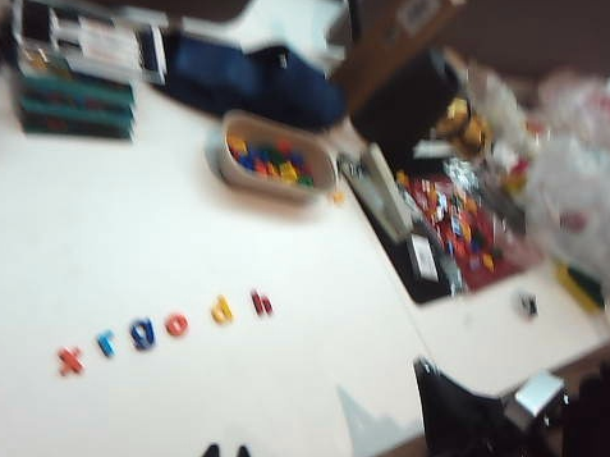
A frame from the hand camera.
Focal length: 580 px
The spot at pixel (x=33, y=298) is at a depth of 55.4 cm.
Looking at the spot at pixel (x=477, y=10) and the spot at pixel (x=421, y=120), the one further back is the spot at pixel (x=477, y=10).
Measured from the camera, the spot at pixel (x=207, y=7) is 90.2 cm away.
